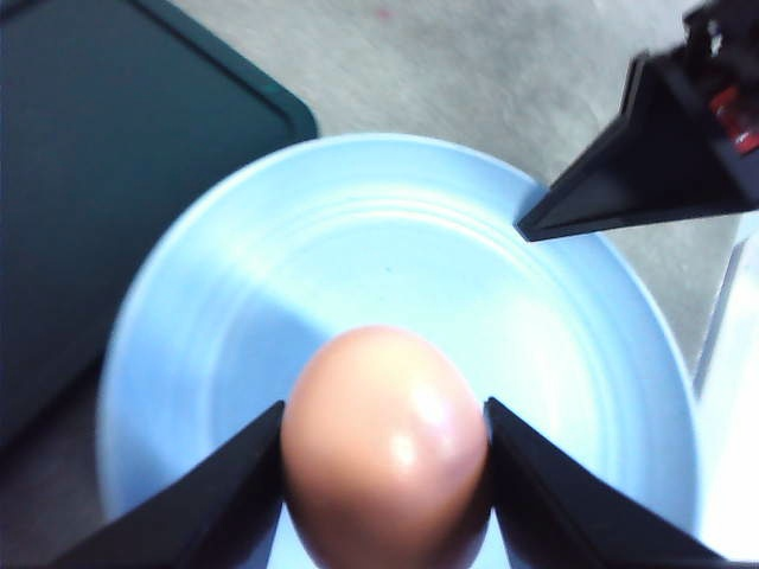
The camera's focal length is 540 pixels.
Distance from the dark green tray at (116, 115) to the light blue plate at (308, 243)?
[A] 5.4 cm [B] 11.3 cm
B
